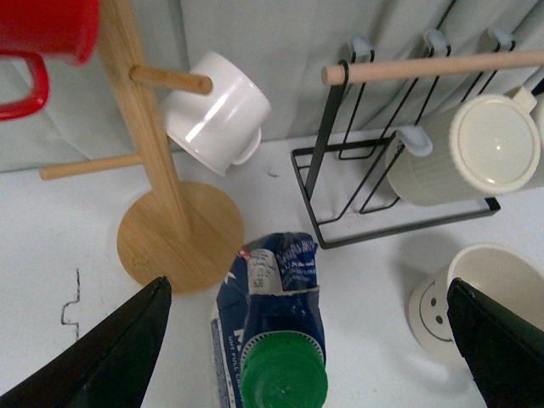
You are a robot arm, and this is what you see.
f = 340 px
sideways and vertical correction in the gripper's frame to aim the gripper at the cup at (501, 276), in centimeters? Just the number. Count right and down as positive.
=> 19.5, 13.2
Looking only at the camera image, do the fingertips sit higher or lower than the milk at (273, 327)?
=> higher
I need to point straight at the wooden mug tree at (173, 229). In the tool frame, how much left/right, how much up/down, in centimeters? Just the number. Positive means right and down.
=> -10.1, 10.7
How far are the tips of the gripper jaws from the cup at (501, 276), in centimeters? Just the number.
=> 28.0
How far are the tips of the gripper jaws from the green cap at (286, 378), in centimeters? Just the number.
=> 3.7
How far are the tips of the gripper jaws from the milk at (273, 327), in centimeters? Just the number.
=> 2.7
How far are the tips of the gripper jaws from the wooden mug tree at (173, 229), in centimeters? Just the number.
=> 24.0
